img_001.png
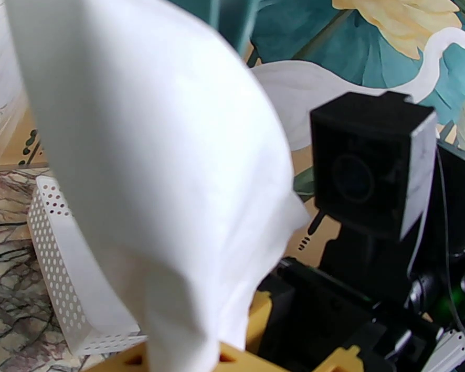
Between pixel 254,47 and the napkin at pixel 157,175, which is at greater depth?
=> pixel 254,47
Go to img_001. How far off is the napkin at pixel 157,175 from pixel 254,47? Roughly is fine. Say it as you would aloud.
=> twenty-nine inches
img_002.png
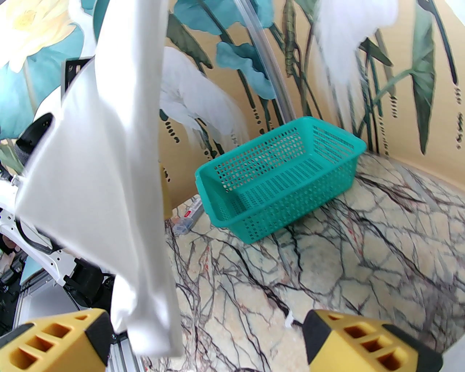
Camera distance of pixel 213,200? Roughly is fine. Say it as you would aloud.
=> twenty-one inches
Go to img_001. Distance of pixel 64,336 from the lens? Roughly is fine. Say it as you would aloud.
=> fifteen inches
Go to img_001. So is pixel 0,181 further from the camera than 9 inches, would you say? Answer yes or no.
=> yes
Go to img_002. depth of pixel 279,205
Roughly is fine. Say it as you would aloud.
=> seventeen inches
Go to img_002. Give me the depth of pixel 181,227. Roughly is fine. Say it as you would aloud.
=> twenty-five inches
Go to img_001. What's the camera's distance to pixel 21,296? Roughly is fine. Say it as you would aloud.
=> fifteen inches
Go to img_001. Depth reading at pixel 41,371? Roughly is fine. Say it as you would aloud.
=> twelve inches
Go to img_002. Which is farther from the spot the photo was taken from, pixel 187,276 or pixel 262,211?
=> pixel 187,276
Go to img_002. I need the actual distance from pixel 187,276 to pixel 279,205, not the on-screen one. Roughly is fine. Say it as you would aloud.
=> nine inches
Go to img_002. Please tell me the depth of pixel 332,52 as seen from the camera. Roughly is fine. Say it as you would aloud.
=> nineteen inches
